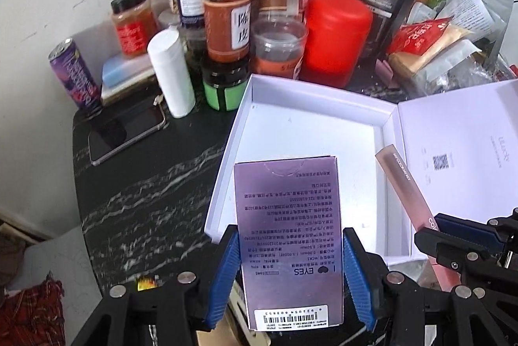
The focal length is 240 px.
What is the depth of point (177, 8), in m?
0.296
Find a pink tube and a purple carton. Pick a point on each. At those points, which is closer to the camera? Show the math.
Pink tube: at (410, 196), depth ≈ 14.3 cm
Purple carton: at (288, 201), depth ≈ 10.9 cm
Depths: 10.9 < 14.3
Closer to the camera: purple carton
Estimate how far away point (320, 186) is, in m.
0.109
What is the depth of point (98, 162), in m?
0.284
